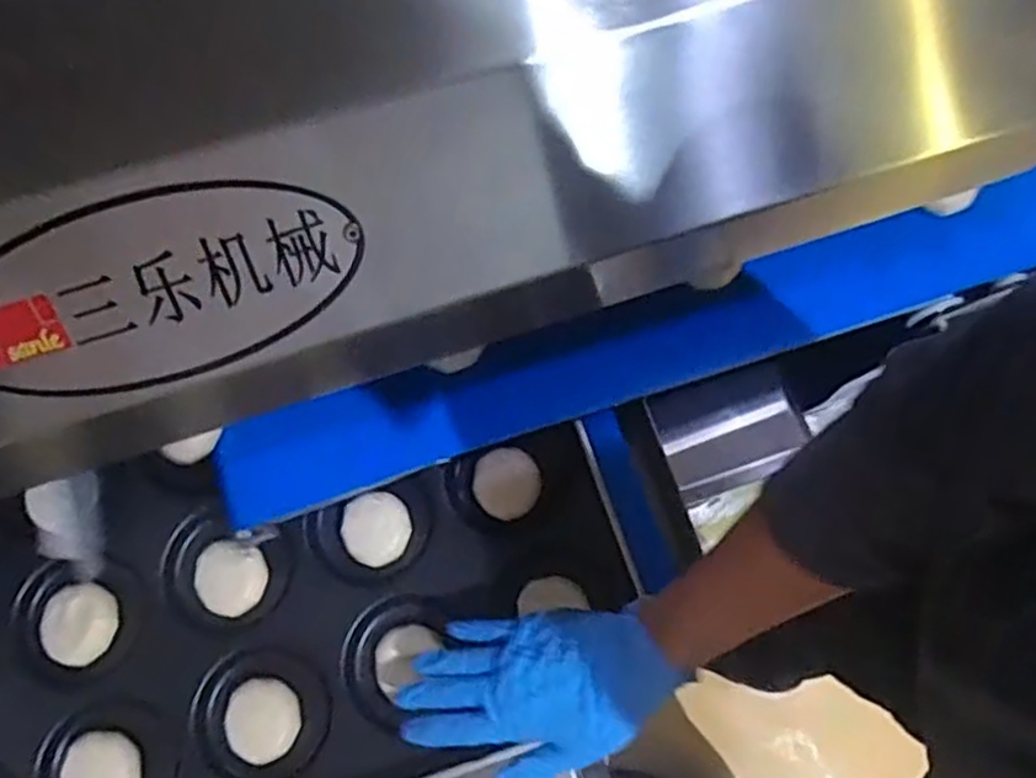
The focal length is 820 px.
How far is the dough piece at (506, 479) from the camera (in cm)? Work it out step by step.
Edge pixels: (507, 447), (507, 522)
Actual span ~ 6.1 cm
Span in pixels = 522 - 447 = 75 px
Depth = focal length * actual span / span in pixels = 820 * 6.1 / 75 = 66.7 cm
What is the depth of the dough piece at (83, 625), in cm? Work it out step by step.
Edge pixels: (80, 582), (80, 668)
Actual span ~ 6.5 cm
Span in pixels = 668 - 582 = 86 px
Depth = focal length * actual span / span in pixels = 820 * 6.5 / 86 = 62.0 cm
